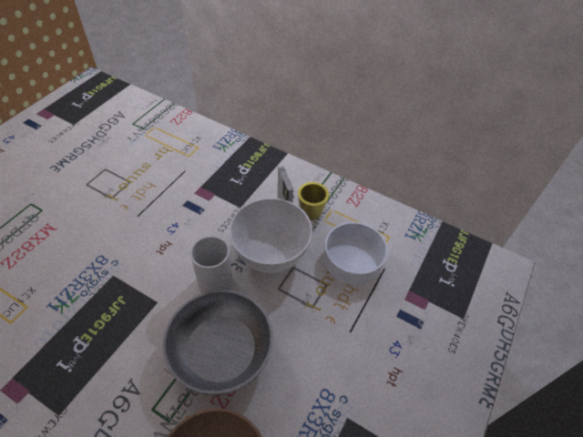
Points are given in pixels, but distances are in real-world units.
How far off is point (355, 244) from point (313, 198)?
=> 101mm
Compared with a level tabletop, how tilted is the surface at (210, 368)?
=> 0 deg
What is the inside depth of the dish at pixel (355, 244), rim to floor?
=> 28mm
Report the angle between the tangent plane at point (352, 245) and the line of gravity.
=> 90 deg
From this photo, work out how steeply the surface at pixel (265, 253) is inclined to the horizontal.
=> 0 deg
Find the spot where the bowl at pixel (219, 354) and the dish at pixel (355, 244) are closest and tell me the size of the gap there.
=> 119mm
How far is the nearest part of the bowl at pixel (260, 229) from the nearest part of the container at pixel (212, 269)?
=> 10mm
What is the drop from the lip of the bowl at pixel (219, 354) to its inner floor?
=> 30mm
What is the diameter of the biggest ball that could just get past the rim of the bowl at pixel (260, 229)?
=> 109mm
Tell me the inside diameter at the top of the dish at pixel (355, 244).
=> 84mm
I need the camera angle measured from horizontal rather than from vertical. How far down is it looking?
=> 52 deg
